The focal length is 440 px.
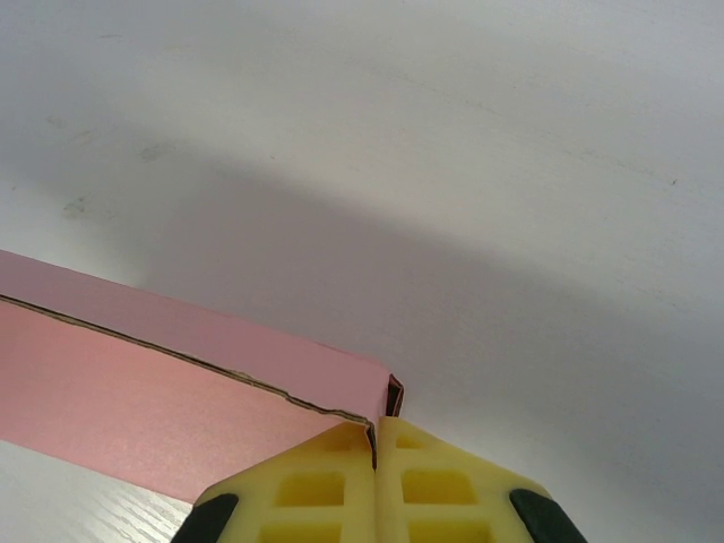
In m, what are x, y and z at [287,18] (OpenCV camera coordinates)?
(-0.047, -0.156, 0.272)

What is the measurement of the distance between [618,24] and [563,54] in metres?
0.037

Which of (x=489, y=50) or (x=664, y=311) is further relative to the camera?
(x=489, y=50)

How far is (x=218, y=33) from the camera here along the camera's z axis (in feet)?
0.898

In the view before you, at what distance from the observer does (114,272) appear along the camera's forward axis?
23.3 cm

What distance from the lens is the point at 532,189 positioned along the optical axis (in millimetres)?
224

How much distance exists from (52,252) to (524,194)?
0.254 metres

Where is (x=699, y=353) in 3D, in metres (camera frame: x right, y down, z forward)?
(0.149, 0.037, 0.194)

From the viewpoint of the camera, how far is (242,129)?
0.251 m

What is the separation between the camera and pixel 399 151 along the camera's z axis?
0.237 m

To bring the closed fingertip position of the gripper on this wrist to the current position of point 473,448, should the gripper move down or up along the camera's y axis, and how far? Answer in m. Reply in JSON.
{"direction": "down", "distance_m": 0.042}

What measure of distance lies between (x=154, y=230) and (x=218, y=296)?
55mm

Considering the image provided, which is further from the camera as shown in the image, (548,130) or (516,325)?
(548,130)

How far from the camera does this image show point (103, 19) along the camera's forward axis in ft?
0.940

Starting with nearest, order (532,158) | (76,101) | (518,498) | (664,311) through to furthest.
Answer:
(518,498) < (664,311) < (532,158) < (76,101)

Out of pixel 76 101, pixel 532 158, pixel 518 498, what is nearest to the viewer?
pixel 518 498

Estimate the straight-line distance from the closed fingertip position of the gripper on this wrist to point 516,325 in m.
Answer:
0.132

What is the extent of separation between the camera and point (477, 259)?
8.50 inches

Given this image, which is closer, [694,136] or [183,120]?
[694,136]

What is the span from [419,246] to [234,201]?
0.102m

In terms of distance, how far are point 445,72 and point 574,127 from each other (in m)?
0.076

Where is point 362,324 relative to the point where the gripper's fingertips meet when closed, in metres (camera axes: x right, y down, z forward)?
(-0.002, -0.010, 0.119)

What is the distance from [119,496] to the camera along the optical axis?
0.200m

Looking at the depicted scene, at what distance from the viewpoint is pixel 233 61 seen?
0.873 feet

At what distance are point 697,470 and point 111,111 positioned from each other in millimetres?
351

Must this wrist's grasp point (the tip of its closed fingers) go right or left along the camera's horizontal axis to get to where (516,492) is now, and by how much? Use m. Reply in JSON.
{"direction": "right", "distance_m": 0.021}

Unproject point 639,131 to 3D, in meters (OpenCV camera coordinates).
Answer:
(0.143, -0.072, 0.227)
